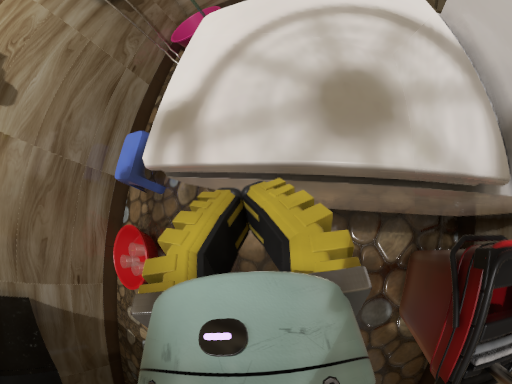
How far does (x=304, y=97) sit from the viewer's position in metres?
0.18

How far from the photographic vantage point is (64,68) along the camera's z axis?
0.51 metres

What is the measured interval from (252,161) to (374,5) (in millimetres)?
304

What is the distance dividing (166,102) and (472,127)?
14.90 inches

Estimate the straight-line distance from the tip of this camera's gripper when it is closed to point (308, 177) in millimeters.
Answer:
110

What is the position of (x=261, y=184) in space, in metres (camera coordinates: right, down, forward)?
(0.003, -0.004, 0.112)

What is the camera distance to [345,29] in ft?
0.58

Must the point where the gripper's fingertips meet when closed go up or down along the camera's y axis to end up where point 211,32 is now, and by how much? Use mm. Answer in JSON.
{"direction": "up", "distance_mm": 297}

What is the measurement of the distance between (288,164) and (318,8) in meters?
0.26

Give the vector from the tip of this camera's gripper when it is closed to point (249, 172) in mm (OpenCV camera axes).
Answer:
(-1, -35, 103)

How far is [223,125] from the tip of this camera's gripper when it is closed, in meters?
0.12

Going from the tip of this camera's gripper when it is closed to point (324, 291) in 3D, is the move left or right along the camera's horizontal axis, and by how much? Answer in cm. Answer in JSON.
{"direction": "right", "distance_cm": 2.3}

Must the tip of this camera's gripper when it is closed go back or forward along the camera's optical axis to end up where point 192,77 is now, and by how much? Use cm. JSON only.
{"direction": "forward", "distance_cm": 13.5}

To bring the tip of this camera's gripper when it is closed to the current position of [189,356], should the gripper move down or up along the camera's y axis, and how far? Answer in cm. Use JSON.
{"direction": "down", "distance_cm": 1.7}

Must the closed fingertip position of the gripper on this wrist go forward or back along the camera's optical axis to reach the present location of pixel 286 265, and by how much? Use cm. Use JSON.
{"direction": "back", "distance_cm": 5.1}

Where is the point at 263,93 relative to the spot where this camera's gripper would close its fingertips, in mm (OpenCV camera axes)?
(14, -117, 78)

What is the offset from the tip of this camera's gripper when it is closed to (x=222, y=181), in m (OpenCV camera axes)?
(-0.038, -0.027, 0.144)

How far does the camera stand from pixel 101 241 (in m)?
0.83

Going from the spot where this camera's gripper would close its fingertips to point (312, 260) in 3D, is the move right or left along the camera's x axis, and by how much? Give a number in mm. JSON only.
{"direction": "right", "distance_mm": 25}

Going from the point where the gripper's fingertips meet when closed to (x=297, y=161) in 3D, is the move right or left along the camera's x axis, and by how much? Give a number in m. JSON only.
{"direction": "right", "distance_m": 0.040}
